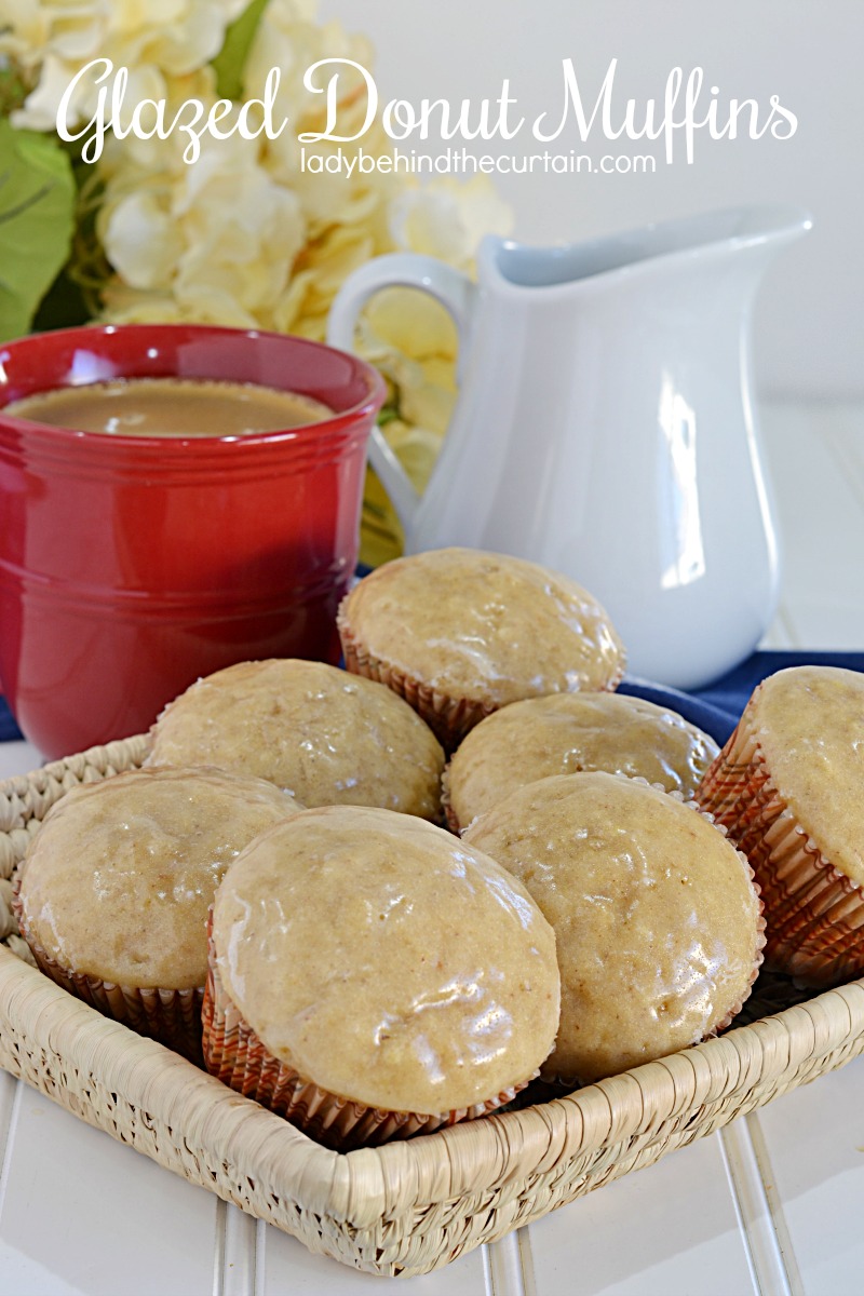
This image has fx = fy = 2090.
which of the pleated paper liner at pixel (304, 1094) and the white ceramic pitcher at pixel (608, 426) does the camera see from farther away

The white ceramic pitcher is the more distant one.

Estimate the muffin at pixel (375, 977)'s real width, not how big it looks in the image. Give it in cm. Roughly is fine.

Probably around 7 cm.

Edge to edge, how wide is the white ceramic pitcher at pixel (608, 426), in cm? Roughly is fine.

Somewhere near 13 cm.

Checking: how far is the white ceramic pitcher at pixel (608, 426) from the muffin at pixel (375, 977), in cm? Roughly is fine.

Straight line: 23 cm.

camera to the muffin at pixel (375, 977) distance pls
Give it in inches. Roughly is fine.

16 in.

